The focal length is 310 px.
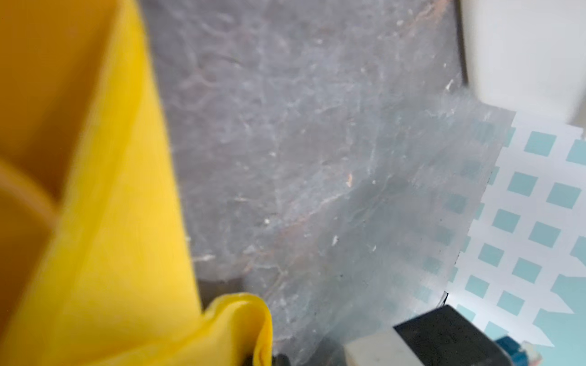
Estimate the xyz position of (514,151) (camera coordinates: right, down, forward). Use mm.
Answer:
(345, -44, 518)

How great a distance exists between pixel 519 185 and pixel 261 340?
22.25 inches

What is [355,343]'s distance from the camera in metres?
0.115

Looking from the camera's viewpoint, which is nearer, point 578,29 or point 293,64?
point 293,64

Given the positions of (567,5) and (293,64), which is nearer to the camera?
(293,64)

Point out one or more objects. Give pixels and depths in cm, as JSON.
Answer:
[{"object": "paper napkin", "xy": [260, 342], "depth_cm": 8.5}]

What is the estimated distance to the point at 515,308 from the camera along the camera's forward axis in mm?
531

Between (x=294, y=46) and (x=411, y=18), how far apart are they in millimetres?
66

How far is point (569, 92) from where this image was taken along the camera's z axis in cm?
15.4

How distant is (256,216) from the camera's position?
8.3 centimetres

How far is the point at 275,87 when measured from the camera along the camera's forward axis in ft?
0.244

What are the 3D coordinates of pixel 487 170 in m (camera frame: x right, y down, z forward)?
(0.259, -0.014, 0.440)

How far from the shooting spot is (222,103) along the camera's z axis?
64 mm

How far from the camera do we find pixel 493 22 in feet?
0.467

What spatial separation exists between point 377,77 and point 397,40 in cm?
1.6

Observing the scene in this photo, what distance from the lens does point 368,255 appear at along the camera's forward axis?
169 mm

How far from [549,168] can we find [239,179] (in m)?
0.576
